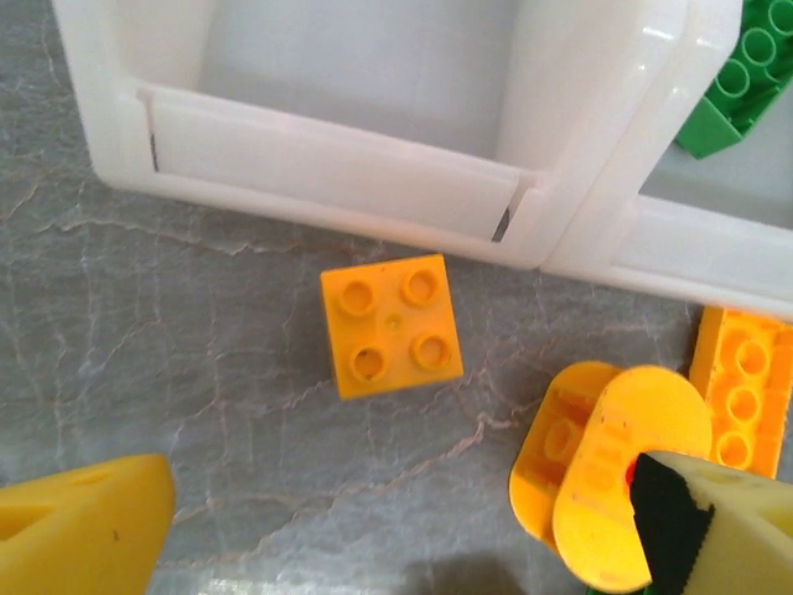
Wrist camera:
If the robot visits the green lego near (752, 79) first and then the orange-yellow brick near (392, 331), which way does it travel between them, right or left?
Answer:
left
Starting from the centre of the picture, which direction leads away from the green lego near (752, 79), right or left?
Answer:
left
